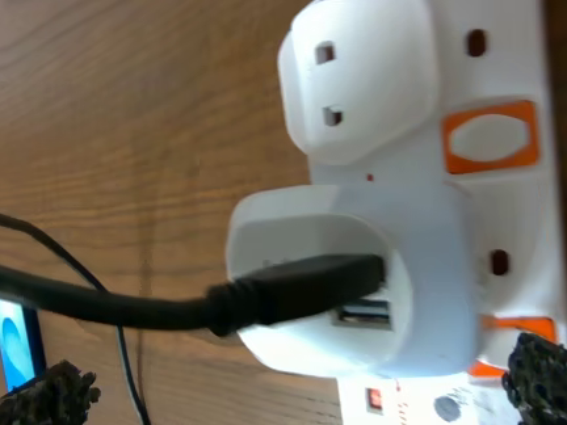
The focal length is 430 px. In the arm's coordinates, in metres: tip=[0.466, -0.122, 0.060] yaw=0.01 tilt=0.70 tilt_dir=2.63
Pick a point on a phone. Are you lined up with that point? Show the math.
Phone: pixel (16, 319)
Where the gripper would land if lowered vertically: (311, 366)
Offset right in the picture ≈ -0.317 m
Offset up in the picture ≈ -0.064 m (measured in the arm's xy plane; from this camera angle, the point appears above the landing spot)
Picture right, in the arm's axes = (cos(yaw), sin(yaw)) = (cos(0.01), sin(0.01)) = (1.000, 0.010)
Picture up, in the arm's axes = (-sin(yaw), cos(yaw)) = (-0.010, 1.000)
Move = offset right × picture right + offset up × picture up = -0.317 × (1.000, 0.010) + (-0.064) × (-0.010, 1.000) = (-0.316, -0.067) m
Goal = tip + move = (0.466, -0.122) + (-0.316, -0.067) = (0.150, -0.189) m
Distance to move = √((-0.316)² + (-0.067)²) = 0.323 m
Lined up (within 0.02 m)? 0.323 ≥ 0.02, so no
